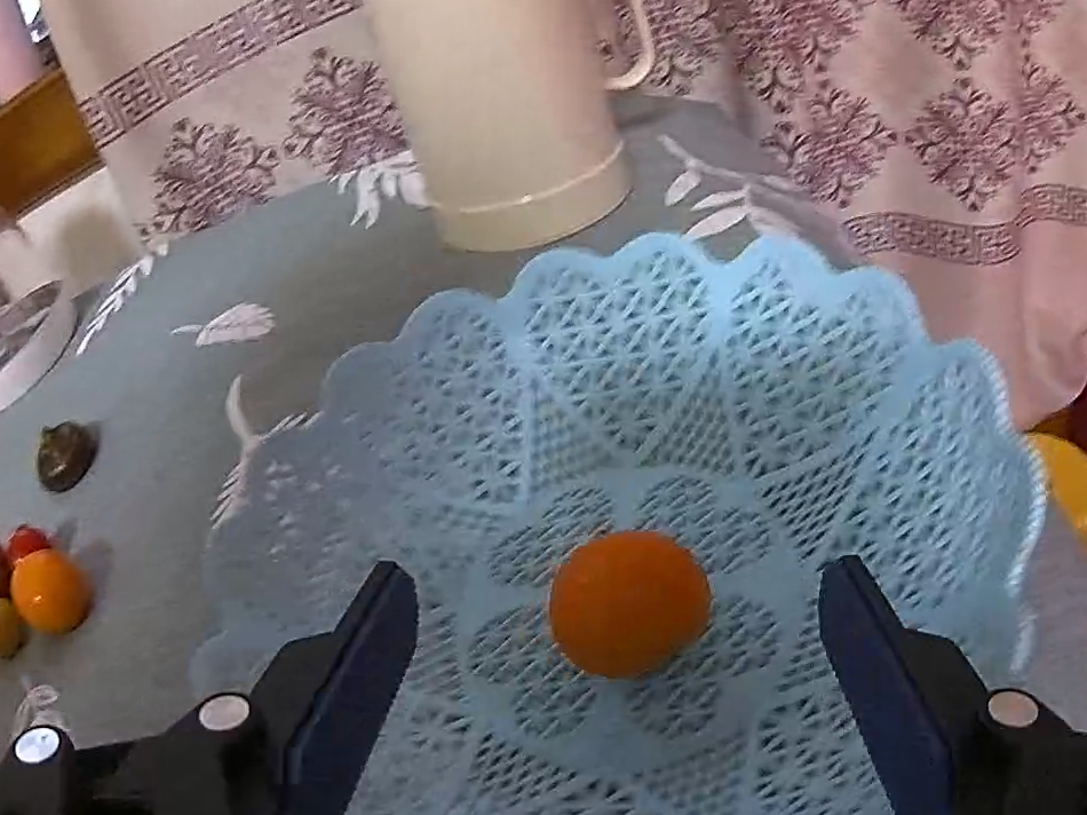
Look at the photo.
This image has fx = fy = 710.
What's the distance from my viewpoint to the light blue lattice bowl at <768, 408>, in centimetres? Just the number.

22.5

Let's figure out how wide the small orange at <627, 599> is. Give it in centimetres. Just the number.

3.9

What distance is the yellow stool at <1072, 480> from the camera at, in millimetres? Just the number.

846

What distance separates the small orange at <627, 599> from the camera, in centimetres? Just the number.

16.0

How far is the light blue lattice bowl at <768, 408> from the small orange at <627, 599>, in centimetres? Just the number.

9.1

